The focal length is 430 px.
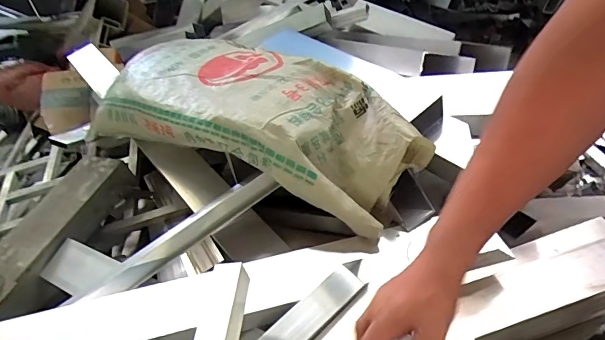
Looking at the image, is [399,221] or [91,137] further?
[91,137]

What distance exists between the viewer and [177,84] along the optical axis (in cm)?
94.5

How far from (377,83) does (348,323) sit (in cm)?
72.3

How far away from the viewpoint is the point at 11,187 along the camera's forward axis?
1.252 metres

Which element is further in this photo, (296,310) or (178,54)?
(178,54)

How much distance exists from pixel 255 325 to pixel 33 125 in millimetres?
1396

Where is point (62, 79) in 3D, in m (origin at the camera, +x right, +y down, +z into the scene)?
(-0.848, -0.320, 1.502)

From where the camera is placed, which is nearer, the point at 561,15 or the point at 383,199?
the point at 561,15

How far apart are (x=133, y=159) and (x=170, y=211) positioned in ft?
0.840

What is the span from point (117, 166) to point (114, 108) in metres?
0.164

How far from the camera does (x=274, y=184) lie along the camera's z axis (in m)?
0.832

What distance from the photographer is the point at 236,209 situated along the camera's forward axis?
833 mm

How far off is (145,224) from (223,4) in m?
1.057

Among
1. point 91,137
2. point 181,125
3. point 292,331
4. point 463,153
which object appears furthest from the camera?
point 91,137

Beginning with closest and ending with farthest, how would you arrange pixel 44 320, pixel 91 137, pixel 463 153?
1. pixel 44 320
2. pixel 463 153
3. pixel 91 137

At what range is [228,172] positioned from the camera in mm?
1014

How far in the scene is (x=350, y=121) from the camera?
2.802ft

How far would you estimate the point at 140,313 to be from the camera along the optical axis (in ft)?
2.258

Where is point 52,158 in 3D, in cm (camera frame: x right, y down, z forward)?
(-77.0, -3.7, 131.2)

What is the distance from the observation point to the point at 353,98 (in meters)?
0.868

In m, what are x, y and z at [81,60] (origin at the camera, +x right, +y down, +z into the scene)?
(-0.720, -0.357, 1.382)

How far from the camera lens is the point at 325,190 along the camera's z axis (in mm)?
746

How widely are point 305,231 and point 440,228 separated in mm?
701
